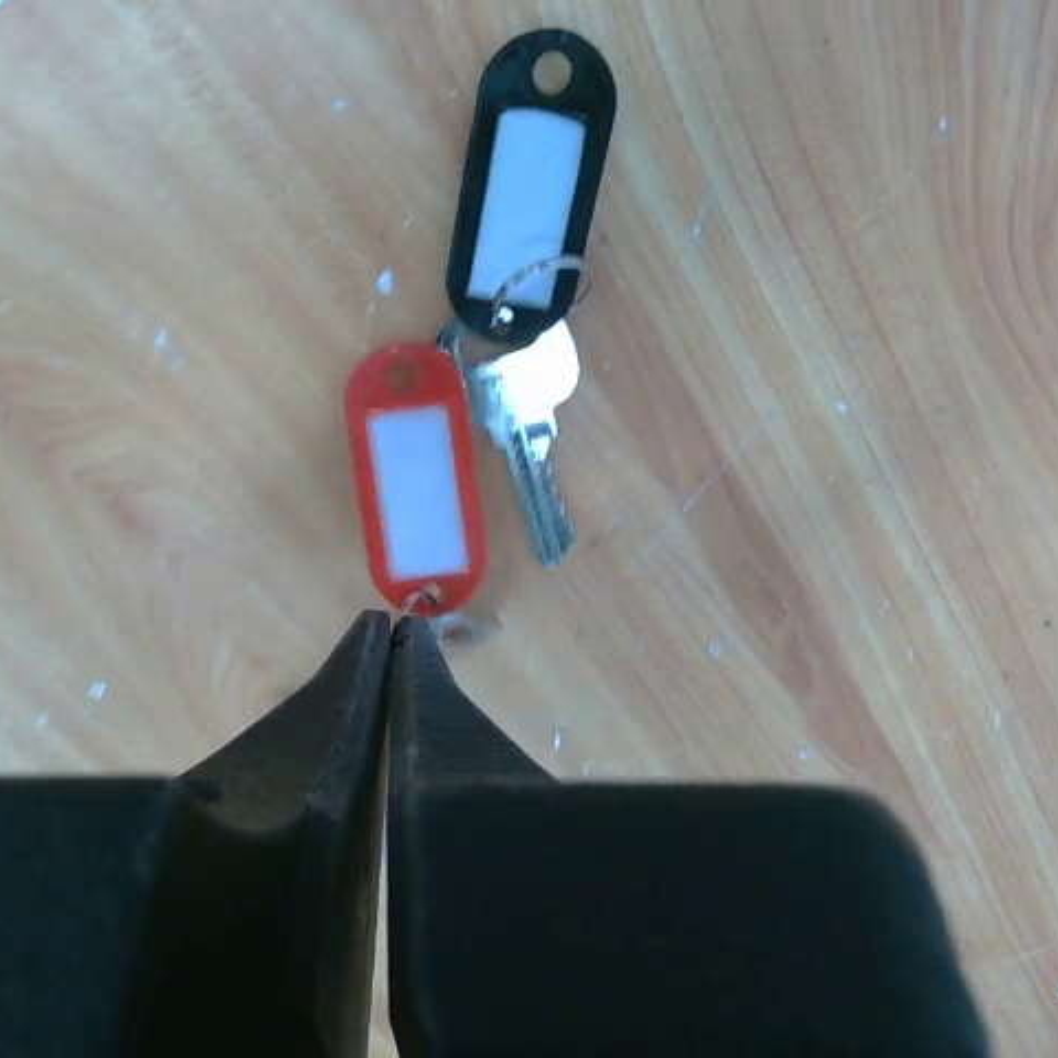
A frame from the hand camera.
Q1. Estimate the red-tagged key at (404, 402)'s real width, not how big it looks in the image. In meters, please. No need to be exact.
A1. Around 0.02 metres

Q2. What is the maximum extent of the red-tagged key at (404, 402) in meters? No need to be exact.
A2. Around 0.05 metres

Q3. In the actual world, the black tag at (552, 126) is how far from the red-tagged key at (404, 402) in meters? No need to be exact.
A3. Around 0.05 metres

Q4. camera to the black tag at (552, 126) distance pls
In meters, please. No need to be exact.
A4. Around 0.13 metres

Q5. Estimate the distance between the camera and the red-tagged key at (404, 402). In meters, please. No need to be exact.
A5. Around 0.15 metres

